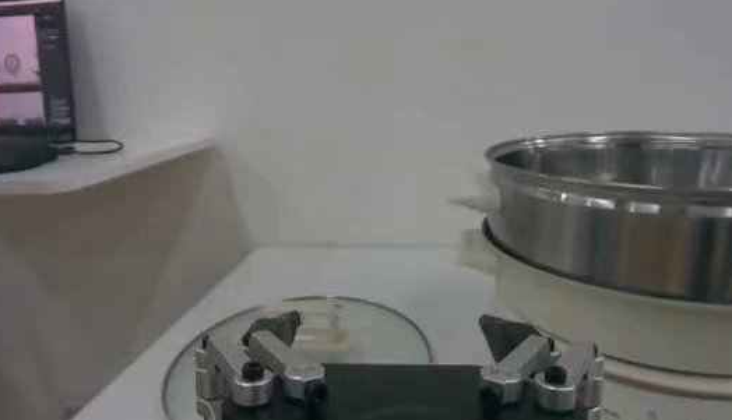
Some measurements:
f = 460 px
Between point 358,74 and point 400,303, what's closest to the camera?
Point 400,303
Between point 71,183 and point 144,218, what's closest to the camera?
Point 71,183
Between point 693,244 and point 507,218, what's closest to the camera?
Point 693,244
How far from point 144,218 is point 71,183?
40.0 cm
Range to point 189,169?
86.2 cm
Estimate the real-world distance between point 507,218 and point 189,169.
66.2 cm
